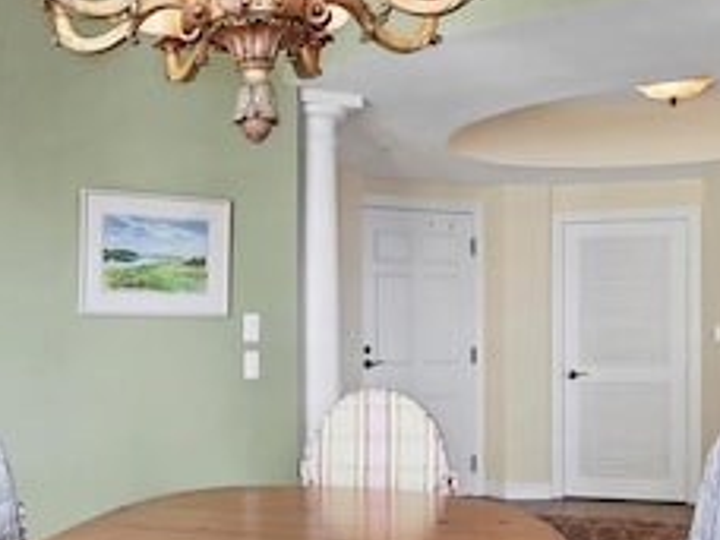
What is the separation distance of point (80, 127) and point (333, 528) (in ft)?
7.10

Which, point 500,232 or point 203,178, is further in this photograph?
point 500,232

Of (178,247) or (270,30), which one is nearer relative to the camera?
(270,30)

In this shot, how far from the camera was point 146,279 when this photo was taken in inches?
159

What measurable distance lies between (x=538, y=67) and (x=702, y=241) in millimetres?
3165

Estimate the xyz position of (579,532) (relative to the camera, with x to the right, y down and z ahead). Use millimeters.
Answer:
(1149, 1427, 6072)

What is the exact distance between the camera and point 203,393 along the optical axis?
417cm

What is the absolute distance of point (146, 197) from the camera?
4.06 m

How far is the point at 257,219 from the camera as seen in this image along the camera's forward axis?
4.36 metres

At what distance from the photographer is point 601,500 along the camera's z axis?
7.16 meters

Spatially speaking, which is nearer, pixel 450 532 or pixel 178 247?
pixel 450 532

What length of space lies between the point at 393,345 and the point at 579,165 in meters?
1.54

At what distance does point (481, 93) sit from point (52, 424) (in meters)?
2.28

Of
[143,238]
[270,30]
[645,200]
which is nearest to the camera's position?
[270,30]

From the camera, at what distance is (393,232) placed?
7.06 m

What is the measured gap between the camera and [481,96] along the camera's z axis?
4.82m

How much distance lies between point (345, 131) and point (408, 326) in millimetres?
2049

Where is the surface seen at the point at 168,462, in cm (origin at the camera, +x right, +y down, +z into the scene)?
(-74, 75, 407)

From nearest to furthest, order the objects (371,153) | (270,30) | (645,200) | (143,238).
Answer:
(270,30) → (143,238) → (371,153) → (645,200)

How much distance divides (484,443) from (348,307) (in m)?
1.38

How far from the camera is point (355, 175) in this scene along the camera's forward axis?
6814 mm

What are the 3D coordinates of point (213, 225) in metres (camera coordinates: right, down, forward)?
(-0.59, -0.17, 4.23)

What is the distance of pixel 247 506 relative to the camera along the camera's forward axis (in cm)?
260
